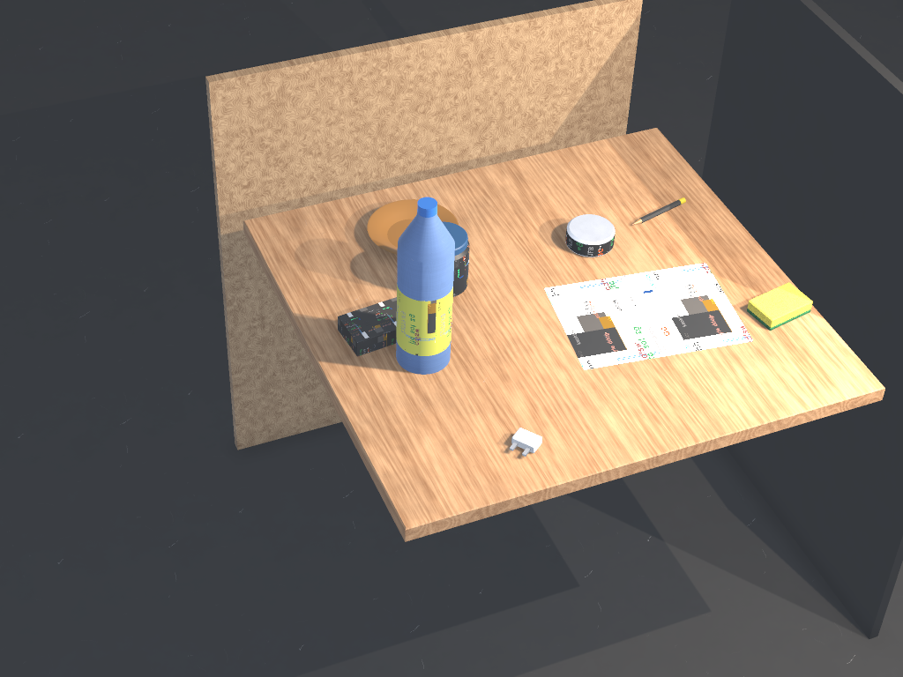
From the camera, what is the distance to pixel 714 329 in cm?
274.5

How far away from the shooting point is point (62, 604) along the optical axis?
315.8 cm

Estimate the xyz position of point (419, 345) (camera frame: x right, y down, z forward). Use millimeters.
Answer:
(-51, 10, 2599)

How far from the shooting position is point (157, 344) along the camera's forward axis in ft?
12.181

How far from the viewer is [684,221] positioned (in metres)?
2.960

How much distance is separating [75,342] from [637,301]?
148.1cm

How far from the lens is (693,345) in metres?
2.713

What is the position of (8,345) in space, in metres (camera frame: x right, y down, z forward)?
(-0.992, 0.017, 3.693)

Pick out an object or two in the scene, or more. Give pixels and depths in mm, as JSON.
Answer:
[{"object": "bottle", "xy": [424, 292], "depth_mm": 2526}]

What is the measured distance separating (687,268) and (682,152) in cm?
152.8

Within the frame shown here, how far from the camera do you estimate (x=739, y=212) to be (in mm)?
3225

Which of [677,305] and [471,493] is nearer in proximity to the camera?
[471,493]

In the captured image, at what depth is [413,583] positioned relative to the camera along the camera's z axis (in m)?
3.224

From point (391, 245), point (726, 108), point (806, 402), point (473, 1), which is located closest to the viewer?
point (806, 402)

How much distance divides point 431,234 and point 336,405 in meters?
0.328

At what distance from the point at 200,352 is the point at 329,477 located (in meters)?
0.485

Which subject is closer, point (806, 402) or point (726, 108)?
point (806, 402)

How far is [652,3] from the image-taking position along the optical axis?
16.046ft
